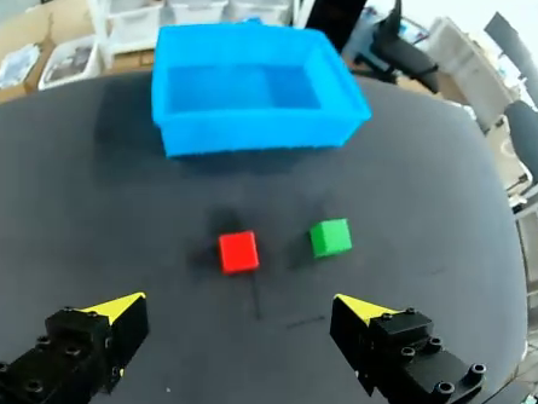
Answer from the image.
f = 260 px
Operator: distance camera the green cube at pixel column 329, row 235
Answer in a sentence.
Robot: The estimated depth of the green cube at pixel column 329, row 235 from the camera is 234 millimeters.
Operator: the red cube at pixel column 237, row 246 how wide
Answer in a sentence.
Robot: The physical width of the red cube at pixel column 237, row 246 comes out to 31 millimeters.
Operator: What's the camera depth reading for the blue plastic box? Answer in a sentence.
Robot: Seen from the camera, the blue plastic box lies at a depth of 320 millimeters.
